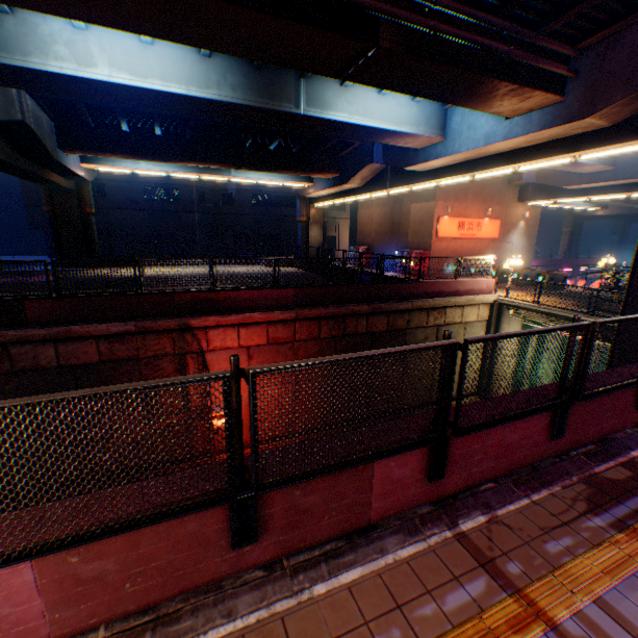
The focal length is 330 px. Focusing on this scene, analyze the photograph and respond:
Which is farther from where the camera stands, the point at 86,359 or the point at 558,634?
the point at 86,359

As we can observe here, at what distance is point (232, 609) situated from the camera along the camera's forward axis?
9.83ft

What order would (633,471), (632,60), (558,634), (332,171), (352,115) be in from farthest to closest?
(332,171), (352,115), (632,60), (633,471), (558,634)

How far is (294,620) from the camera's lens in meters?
2.93

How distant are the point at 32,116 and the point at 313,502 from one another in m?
21.2

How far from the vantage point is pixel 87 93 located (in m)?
11.5

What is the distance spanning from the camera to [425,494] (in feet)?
13.6

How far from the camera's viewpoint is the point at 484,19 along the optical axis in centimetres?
878

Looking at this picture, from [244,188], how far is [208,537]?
1773 inches

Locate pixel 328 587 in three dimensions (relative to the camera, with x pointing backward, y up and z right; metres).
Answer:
(-3.21, -2.60, 0.09)

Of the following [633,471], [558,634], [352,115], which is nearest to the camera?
[558,634]

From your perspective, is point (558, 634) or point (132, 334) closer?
point (558, 634)

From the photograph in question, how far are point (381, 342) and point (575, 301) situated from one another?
35.5 ft

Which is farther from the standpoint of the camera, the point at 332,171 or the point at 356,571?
the point at 332,171

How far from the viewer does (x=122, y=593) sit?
2863 mm

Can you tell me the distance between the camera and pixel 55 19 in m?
9.82

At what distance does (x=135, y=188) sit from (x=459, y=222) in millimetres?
35154

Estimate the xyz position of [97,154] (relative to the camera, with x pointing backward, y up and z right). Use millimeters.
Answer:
(-20659, 10085, -13579)

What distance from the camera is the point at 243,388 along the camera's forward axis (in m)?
14.2

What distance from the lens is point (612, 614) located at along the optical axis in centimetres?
300

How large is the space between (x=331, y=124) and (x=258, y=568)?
49.8 ft

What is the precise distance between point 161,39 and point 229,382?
9660mm

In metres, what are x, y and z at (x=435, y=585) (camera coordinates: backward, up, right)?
(-3.24, -2.62, 1.15)
